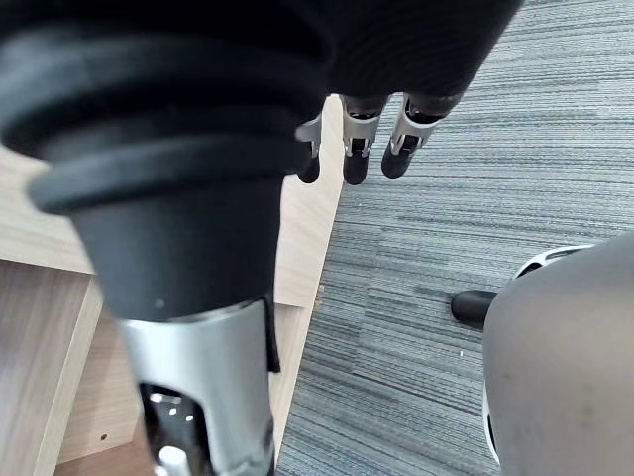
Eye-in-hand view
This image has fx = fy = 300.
Input: Please compute the straight-line distance between point (404,85) and point (338,290).
(A) 1726 millimetres (B) 618 millimetres (C) 1033 millimetres
Output: (B) 618 millimetres
Input: Please compute the straight-line distance between point (16,164) and point (26,296).
(A) 197 millimetres (B) 323 millimetres (C) 867 millimetres (D) 529 millimetres
Output: (A) 197 millimetres
Input: Checking: how far is point (26,296) from my camera right now?
(A) 145 millimetres (B) 67 millimetres (C) 315 millimetres
Output: (C) 315 millimetres
Input: Can you tell how far point (283,315) is from the camera?
(A) 2102 millimetres (B) 1162 millimetres (C) 355 millimetres (D) 642 millimetres
Output: (D) 642 millimetres
Input: how far away is point (16,164) from the camera in this shot
(A) 191 millimetres (B) 280 millimetres
Output: (A) 191 millimetres
